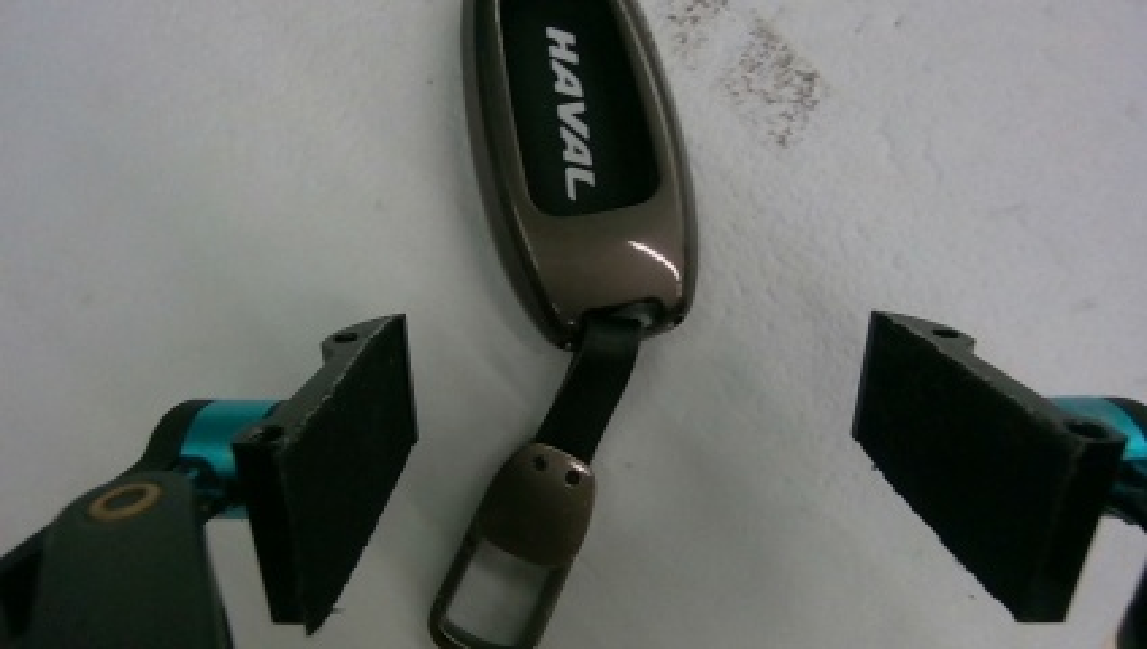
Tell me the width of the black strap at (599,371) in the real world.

0.4 inches.

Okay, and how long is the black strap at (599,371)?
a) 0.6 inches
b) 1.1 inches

b

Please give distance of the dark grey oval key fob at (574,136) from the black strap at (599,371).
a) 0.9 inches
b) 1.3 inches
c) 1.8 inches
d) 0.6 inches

c

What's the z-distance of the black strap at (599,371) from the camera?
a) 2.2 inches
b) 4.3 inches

b

